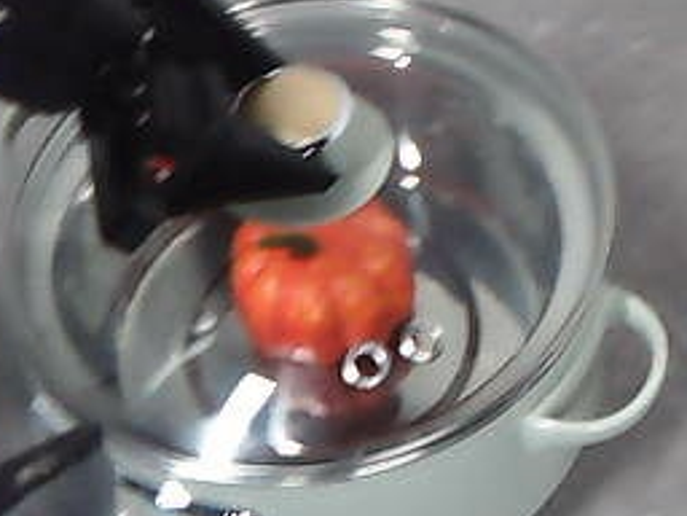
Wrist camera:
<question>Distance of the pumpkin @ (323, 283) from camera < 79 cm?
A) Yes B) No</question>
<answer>A</answer>
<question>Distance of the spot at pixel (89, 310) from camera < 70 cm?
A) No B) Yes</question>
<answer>B</answer>
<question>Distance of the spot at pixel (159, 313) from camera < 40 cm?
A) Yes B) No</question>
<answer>B</answer>
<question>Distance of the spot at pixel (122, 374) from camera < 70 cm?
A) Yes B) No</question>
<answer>A</answer>
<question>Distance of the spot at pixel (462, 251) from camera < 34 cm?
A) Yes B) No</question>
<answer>B</answer>
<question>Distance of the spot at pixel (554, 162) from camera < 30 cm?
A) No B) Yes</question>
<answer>A</answer>
